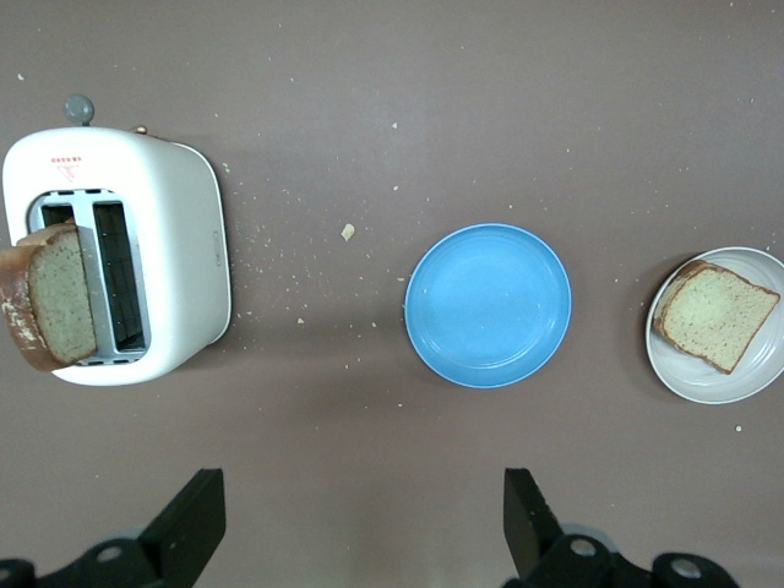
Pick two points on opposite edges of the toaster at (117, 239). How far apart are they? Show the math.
Actual size ≈ 21.6 cm
Edge pixels: (102, 128), (138, 381)
Size in pixels = √((138 − 102)² + (381 − 128)²) = 256 px
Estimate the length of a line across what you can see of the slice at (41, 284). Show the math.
Actual size ≈ 10.5 cm
Edge pixels: (33, 233), (56, 368)
Size in pixels = √((56 − 33)² + (368 − 233)²) = 137 px
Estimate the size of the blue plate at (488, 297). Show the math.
Actual size ≈ 19.8 cm
Edge pixels: (406, 306), (570, 306)
Size in pixels = 570 − 406 = 164 px
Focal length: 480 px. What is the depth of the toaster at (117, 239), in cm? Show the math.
Depth = focal length × actual size ÷ size in pixels = 480 × 21.6 ÷ 256 = 40.5 cm
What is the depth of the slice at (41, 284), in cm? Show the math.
Depth = focal length × actual size ÷ size in pixels = 480 × 10.5 ÷ 137 = 36.8 cm
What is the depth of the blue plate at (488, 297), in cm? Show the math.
Depth = focal length × actual size ÷ size in pixels = 480 × 19.8 ÷ 164 = 58.0 cm
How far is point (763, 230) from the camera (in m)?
0.58
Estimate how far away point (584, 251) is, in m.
0.58
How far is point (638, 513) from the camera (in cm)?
64.7
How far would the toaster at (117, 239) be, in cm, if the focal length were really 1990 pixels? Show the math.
Depth = focal length × actual size ÷ size in pixels = 1990 × 21.6 ÷ 256 = 167.9 cm
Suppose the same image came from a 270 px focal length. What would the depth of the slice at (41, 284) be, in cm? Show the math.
Depth = focal length × actual size ÷ size in pixels = 270 × 10.5 ÷ 137 = 20.7 cm
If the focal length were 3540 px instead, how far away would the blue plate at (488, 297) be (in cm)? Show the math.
Depth = focal length × actual size ÷ size in pixels = 3540 × 19.8 ÷ 164 = 427.4 cm
